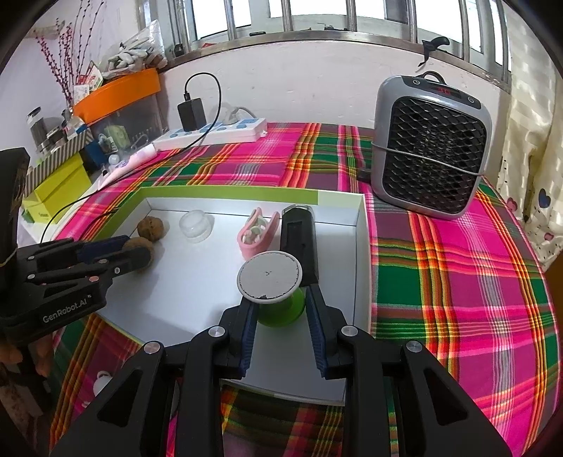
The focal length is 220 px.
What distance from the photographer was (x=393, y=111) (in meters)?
0.139

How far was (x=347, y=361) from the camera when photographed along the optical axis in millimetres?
65

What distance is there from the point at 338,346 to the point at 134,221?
0.793 feet

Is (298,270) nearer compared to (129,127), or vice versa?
(298,270)

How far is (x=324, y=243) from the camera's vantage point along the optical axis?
17.4cm

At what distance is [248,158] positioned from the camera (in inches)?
11.94

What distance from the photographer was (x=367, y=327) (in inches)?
3.58

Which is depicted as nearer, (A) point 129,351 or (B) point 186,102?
(A) point 129,351

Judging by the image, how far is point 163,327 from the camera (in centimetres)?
13.2

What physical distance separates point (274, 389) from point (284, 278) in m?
0.068

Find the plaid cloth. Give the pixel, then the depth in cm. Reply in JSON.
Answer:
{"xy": [457, 281], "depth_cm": 13.3}

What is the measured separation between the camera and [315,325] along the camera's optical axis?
0.279 ft

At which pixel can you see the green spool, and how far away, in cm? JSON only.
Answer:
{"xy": [281, 309], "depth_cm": 10.8}

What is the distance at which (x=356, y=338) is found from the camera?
0.072m

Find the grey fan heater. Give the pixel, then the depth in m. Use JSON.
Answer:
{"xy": [431, 154], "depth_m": 0.144}

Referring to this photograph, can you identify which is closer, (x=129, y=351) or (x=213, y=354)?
(x=213, y=354)

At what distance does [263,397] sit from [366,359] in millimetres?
74

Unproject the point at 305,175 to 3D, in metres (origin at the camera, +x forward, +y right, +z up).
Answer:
(0.255, 0.032, 0.073)

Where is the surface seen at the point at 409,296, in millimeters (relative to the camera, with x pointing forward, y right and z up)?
(134, 95, -44)

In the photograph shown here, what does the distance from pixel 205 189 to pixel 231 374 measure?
6.61 inches
